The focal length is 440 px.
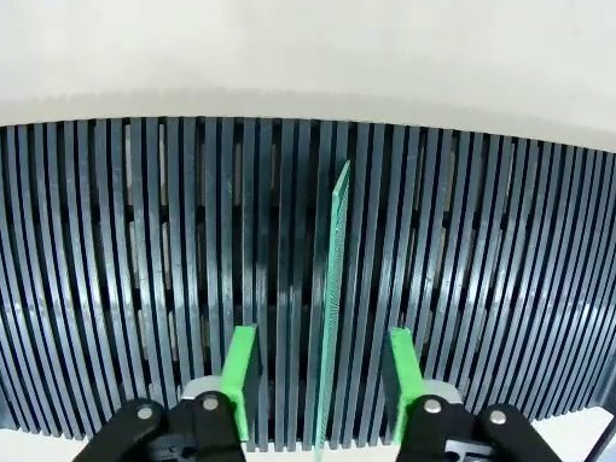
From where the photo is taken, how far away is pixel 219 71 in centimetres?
18.6

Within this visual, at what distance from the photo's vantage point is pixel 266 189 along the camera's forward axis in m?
0.181

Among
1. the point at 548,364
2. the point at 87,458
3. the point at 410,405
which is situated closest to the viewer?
the point at 87,458

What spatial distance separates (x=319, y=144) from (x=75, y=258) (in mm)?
123

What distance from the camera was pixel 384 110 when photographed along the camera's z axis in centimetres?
19.9

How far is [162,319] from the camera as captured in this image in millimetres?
193

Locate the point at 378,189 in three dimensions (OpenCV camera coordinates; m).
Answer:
(0.031, -0.018, 0.186)

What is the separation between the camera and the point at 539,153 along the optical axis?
0.192 meters

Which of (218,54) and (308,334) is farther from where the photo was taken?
(308,334)

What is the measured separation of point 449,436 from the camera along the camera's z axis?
10.1 centimetres

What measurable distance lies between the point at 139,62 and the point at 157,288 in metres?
0.105

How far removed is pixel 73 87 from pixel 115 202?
2.51 inches

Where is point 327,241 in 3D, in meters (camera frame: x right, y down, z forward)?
(0.009, 0.005, 0.190)

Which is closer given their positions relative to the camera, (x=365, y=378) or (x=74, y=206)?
(x=74, y=206)

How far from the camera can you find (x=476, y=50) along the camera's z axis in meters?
0.194

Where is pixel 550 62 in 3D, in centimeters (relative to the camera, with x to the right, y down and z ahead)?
(13.2, -9.3, 19.8)

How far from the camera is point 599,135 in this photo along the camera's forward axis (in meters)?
0.214

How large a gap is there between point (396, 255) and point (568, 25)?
0.541ft

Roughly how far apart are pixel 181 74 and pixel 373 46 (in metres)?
0.090

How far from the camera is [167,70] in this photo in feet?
0.599

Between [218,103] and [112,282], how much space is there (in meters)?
0.096

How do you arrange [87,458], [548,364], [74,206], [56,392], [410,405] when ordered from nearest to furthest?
[87,458]
[410,405]
[74,206]
[56,392]
[548,364]

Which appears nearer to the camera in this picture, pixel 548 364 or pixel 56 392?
pixel 56 392
